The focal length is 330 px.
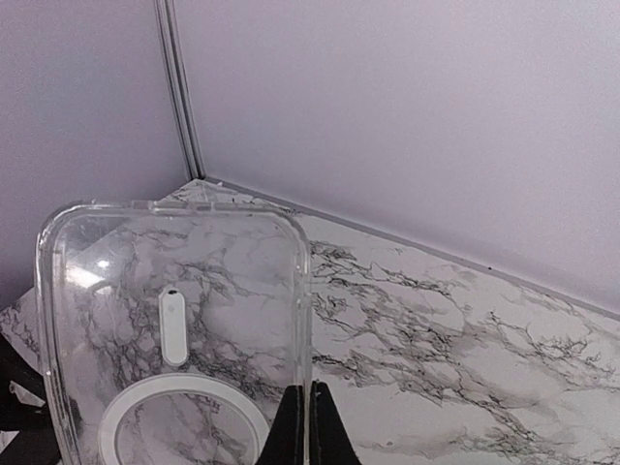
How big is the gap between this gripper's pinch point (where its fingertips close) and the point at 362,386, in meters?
0.256

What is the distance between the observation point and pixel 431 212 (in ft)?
1.559

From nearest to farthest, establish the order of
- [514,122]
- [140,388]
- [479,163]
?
[140,388]
[514,122]
[479,163]

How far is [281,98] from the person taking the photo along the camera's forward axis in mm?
531

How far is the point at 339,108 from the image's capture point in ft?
1.567

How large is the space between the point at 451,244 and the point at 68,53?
735 millimetres

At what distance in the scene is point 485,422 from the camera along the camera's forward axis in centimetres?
26.0

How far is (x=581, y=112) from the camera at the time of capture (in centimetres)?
27.5

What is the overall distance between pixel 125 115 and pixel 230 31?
272mm

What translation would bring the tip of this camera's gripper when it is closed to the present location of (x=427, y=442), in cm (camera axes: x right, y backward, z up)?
(11.7, -16.2, -14.8)

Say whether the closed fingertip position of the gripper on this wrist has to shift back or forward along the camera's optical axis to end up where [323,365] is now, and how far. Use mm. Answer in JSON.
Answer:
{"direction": "forward", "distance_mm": 247}

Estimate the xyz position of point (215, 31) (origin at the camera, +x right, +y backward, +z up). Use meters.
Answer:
(-0.161, -0.532, 0.369)

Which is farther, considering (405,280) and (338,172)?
(338,172)

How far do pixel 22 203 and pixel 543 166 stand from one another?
808mm

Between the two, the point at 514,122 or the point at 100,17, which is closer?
the point at 514,122

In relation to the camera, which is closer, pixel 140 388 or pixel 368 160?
pixel 140 388

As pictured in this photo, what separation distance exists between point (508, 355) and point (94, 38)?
32.32 inches

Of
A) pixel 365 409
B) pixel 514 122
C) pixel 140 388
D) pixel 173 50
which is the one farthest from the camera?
pixel 173 50

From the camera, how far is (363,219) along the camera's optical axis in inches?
21.94

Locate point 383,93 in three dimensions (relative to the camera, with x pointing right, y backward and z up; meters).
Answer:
(0.112, -0.426, 0.188)

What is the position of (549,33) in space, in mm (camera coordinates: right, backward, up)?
(276, -255, 219)

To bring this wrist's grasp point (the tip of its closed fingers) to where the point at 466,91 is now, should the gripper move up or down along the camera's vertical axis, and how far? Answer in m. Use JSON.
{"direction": "up", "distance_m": 0.223}

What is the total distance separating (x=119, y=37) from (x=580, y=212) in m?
0.823

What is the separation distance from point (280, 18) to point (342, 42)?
0.115 metres

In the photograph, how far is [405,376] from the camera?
0.320 metres

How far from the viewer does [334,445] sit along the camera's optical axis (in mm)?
62

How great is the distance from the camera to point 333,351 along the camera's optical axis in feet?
1.163
